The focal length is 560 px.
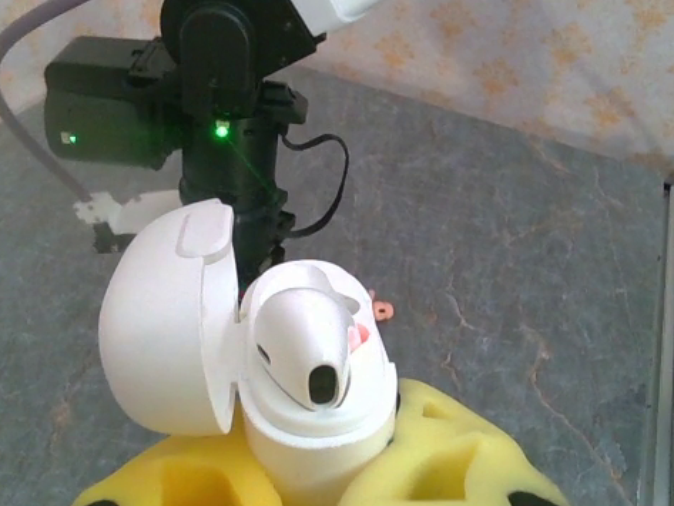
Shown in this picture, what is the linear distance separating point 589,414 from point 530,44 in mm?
461

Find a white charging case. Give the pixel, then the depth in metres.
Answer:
[294, 426], 0.067 metres

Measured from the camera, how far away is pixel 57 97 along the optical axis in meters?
0.284

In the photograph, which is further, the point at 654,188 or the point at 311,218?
the point at 654,188

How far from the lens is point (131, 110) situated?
0.286 meters

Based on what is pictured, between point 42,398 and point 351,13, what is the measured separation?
328 millimetres

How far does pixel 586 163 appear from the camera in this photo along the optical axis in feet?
2.163

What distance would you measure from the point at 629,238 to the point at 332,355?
57.8 cm

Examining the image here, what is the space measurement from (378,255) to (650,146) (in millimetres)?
414

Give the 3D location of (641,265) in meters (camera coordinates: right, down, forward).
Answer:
(0.285, 0.011, 0.539)

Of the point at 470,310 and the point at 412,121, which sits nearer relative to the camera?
the point at 470,310

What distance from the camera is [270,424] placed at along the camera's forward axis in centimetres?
6.9

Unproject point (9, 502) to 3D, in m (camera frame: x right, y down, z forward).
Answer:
(-0.198, 0.151, 0.335)

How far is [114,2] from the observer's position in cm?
73.3

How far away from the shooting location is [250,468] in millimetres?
69

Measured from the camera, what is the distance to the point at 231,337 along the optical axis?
0.231 ft

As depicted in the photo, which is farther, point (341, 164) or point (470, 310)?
point (341, 164)

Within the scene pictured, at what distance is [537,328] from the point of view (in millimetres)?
473
